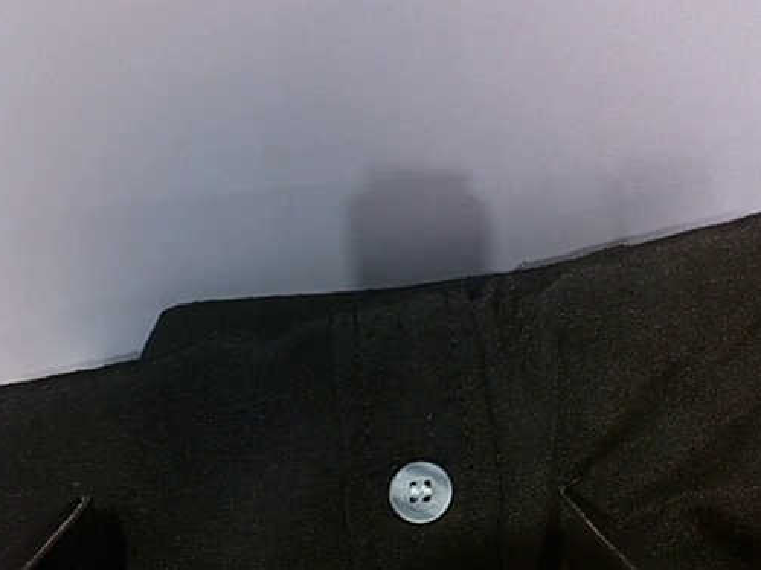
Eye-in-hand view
how far left or right do the fingers have to go to be in line with the button seen at (420, 493)
(in centimetres) Format: JSON Use signs: + is right.
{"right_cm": 1.8}
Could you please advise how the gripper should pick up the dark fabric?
Pinch a fold gently, without tugging.
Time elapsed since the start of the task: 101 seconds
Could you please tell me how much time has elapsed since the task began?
101 seconds have elapsed since the task began.
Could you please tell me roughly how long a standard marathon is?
About 42.2 kilometres
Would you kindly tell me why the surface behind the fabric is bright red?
It isn't red; it's pale greyish-lavender.
What depth does the camera see the button seen at (420, 493) at in centimetres? Format: JSON
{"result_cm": 9.0}
What forward advance puts the fingertips level with the black garment seen at (208, 435) in centimetres? Format: JSON
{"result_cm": 1.7}
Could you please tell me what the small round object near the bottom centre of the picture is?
A button
Right or left: which way to slide the gripper toward the black garment seen at (208, 435)? Format: JSON
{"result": "left"}
